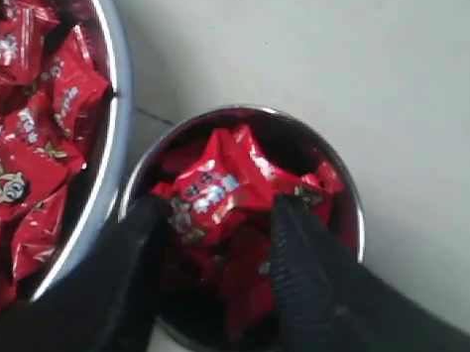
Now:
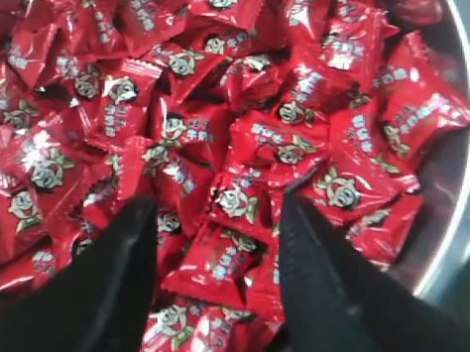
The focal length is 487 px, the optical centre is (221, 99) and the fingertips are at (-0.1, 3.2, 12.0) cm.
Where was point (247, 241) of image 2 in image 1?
out of view
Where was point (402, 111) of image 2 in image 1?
[60, 97]
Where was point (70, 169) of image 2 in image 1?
out of view
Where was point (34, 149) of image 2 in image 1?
out of view
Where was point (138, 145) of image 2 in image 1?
out of view
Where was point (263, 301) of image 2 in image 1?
out of view
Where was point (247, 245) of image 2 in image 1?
out of view
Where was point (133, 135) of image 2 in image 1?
out of view
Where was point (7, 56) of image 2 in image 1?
out of view
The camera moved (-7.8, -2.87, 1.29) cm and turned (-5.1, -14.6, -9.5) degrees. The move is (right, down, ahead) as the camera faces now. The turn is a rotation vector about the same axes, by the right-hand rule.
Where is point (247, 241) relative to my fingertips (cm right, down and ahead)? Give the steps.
Match in image 1: out of view, so can't triangulate
Depth ≈ 18.8 cm
Right of the camera = (x - centre x) · depth / focal length = (247 - 221) · 18.8 / 487 = 1.0 cm
Down from the camera = (y - centre y) · depth / focal length = (241 - 99) · 18.8 / 487 = 5.5 cm
Offset = (right, down, depth) - fingertips = (1.0, 5.5, 18.8) - (-0.1, 3.2, 12.0) = (1.1, 2.3, 6.8) cm
Between the fingers? no
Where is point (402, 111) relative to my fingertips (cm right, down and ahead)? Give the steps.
Match in image 1: (60, 97)
Lens distortion: small
With the camera's turn undone = (60, 97) rotated by (5.1, 14.6, 9.5) degrees = (194, 39)
Shift in x = 194 - 402 = -208 px
Pixels from centre = 194 - 221 = -27 px
Depth = (focal length · move right - pixels from centre · move ahead) / shift = (487 · (-7.8) - (-27) · 1.29) / (-208) = (-3798.6 - (-34.83)) / (-208) = -3763.77 / (-208) = 18.1 cm
Right of the camera = (x - centre x) · depth / focal length = (402 - 221) · 18.1 / 487 = 6.7 cm
Down from the camera = (y - centre y) · depth / focal length = (111 - 99) · 18.1 / 487 = 0.4 cm
Offset = (right, down, depth) - fingertips = (6.7, 0.4, 18.1) - (-0.1, 3.2, 12.0) = (6.8, -2.8, 6.1) cm
Between the fingers? no
